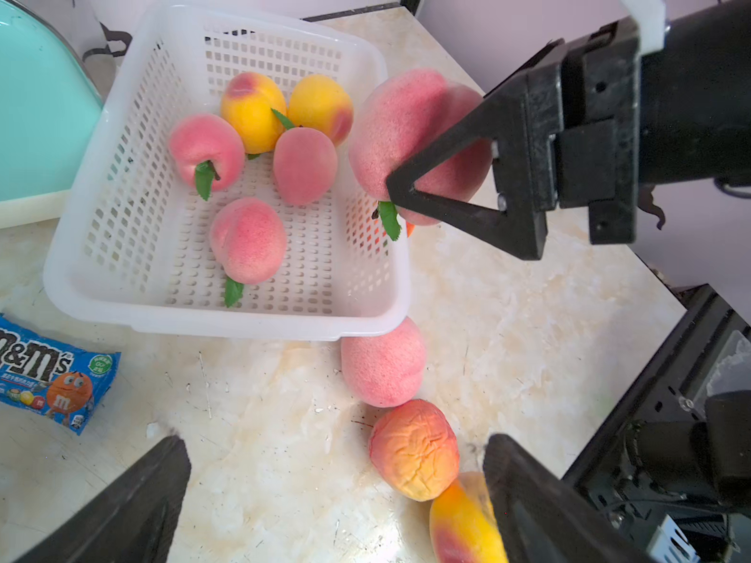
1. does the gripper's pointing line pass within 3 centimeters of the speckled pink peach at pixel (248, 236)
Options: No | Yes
No
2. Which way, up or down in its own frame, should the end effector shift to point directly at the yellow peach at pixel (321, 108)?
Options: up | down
up
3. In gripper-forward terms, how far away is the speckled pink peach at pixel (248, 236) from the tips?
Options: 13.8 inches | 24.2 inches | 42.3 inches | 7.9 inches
7.9 inches
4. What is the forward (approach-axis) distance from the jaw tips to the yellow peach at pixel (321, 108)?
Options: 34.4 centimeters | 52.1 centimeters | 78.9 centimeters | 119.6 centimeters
34.4 centimeters
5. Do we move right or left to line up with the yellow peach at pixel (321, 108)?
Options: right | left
left
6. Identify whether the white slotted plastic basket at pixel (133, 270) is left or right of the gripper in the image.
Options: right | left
left
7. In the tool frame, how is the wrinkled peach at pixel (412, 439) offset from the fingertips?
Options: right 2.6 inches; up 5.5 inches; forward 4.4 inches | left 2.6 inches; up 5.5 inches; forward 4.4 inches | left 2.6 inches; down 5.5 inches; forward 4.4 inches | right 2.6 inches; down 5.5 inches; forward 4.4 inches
right 2.6 inches; down 5.5 inches; forward 4.4 inches
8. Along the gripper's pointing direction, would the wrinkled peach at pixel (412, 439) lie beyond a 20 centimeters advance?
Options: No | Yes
No
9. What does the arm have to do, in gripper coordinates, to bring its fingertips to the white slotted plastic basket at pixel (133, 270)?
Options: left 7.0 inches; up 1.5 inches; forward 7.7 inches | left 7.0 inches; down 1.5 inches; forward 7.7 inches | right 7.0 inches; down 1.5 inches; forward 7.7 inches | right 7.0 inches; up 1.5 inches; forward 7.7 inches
left 7.0 inches; down 1.5 inches; forward 7.7 inches
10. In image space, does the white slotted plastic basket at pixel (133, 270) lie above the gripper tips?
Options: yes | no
yes
